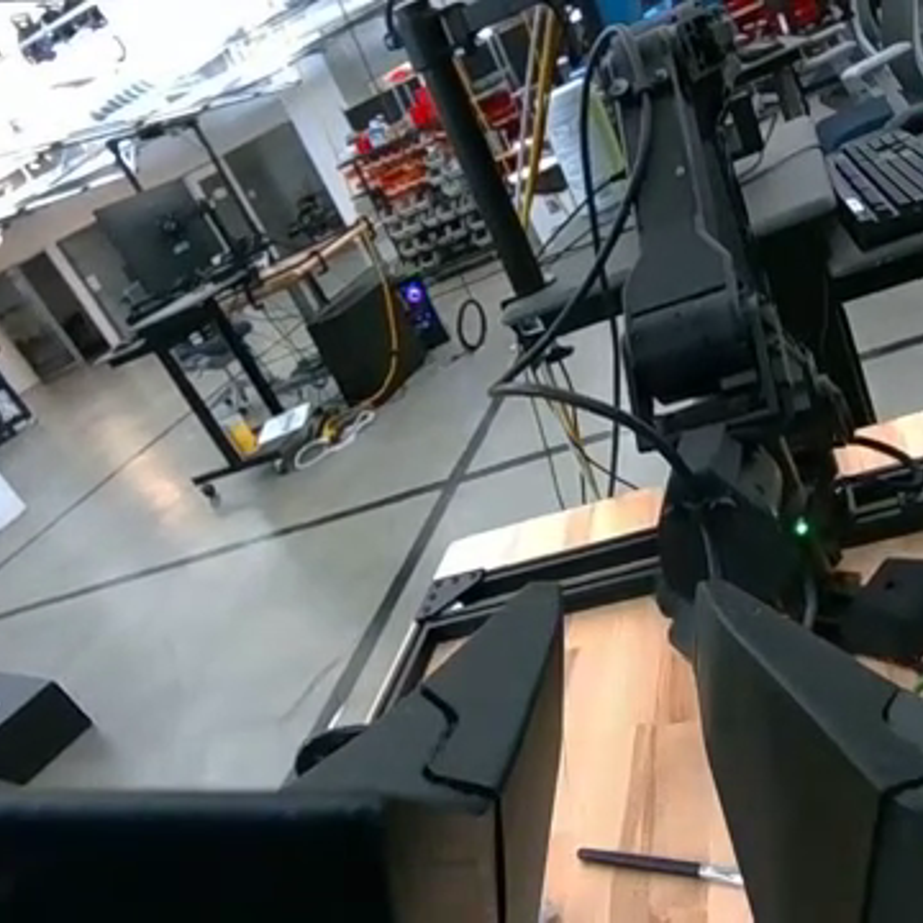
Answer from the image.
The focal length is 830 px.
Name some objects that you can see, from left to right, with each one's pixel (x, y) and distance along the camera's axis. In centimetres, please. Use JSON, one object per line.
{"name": "computer monitor", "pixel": [162, 237], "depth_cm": 393.0}
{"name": "black computer tower", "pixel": [349, 334], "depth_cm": 464.1}
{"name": "computer monitor", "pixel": [385, 103], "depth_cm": 562.9}

